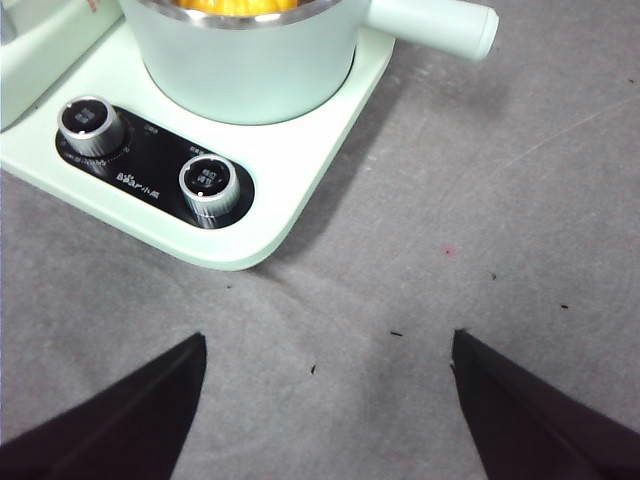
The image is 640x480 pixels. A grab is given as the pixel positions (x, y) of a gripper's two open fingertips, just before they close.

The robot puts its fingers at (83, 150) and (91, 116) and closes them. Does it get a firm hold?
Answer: No

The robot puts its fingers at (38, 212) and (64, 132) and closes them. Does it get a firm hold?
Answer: No

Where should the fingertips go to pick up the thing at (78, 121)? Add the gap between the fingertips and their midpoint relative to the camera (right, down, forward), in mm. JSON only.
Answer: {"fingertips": [[53, 154], [138, 115]], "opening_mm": 56, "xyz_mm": [-146, -66, 286]}

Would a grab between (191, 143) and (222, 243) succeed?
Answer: No

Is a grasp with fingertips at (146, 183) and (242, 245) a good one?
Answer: No

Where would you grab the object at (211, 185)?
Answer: [[163, 163], [262, 215]]

